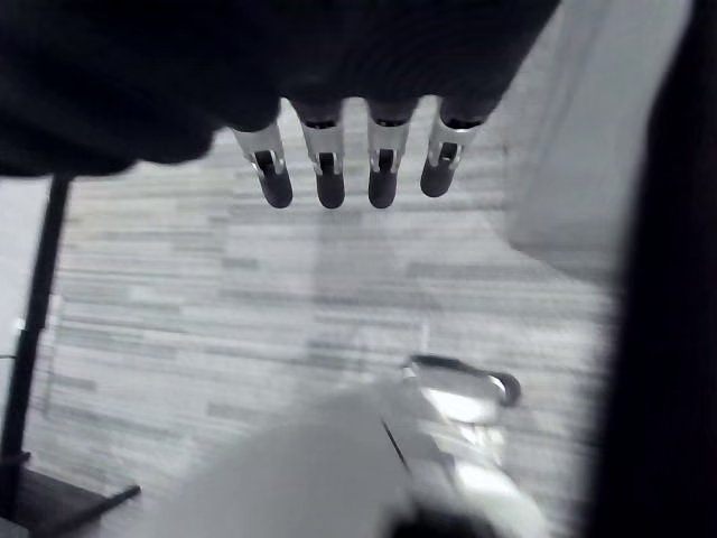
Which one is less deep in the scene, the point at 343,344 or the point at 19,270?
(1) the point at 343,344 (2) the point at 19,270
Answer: 1
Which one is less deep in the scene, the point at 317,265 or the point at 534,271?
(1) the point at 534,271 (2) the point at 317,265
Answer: 1
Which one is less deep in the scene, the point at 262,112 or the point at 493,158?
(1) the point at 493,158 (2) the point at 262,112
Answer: 2
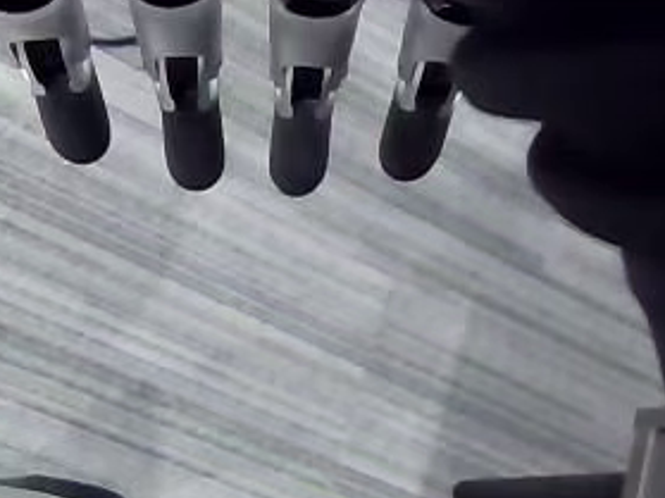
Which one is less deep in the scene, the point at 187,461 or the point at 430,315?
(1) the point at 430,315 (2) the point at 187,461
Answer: 2
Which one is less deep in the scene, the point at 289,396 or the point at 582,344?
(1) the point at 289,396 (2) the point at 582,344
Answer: 1
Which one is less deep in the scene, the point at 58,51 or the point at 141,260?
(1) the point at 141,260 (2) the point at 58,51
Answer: 2
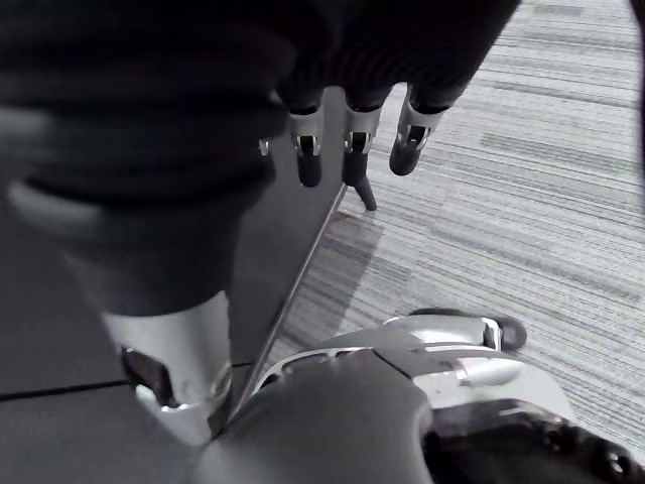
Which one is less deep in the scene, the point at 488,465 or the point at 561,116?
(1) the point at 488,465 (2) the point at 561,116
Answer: 1
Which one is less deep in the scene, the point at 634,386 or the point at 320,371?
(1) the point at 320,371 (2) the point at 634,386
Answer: 1
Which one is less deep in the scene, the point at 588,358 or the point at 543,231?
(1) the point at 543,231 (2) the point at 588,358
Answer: 2
